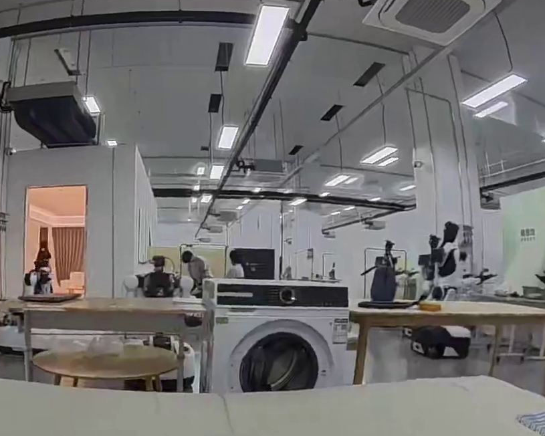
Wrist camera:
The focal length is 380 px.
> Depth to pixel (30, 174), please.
5818 mm
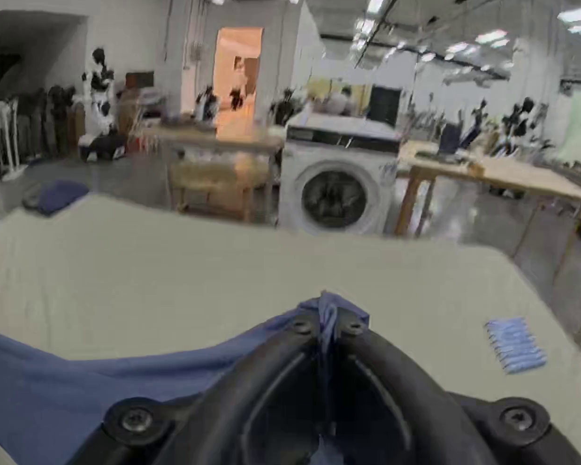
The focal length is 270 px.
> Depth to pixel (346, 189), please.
1404 mm
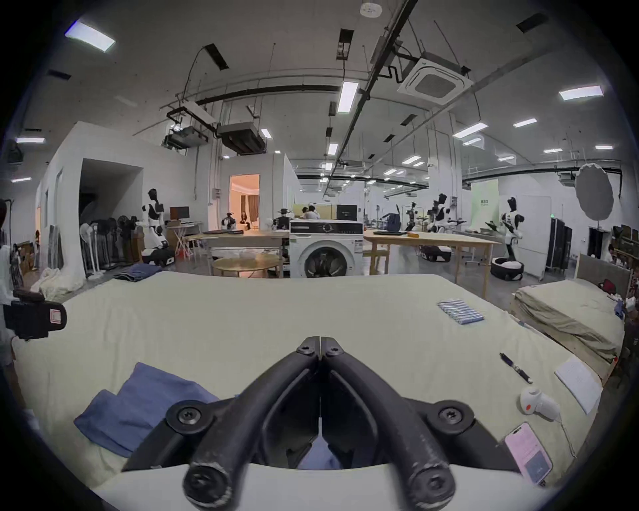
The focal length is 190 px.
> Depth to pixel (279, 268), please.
1822 mm
